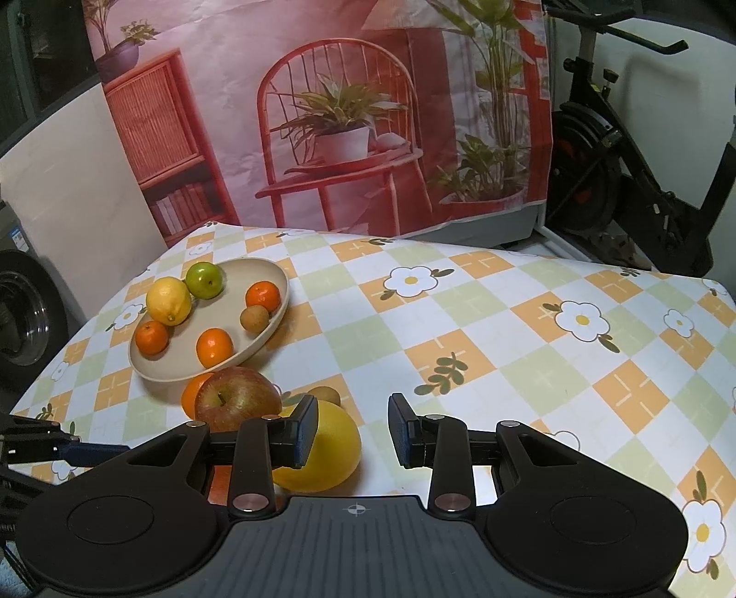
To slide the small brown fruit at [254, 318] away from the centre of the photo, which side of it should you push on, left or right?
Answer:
Right
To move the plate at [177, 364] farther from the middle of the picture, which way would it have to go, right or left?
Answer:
Left
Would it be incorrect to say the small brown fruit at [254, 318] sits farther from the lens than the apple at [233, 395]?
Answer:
No
